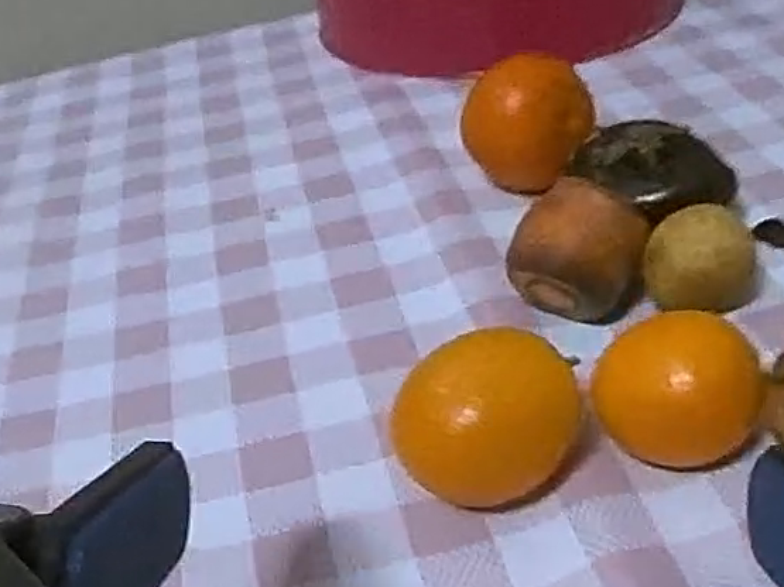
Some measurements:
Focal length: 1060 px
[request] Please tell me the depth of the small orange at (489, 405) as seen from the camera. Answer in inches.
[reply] around 7.5 in
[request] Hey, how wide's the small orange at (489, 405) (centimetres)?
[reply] around 3.6 cm
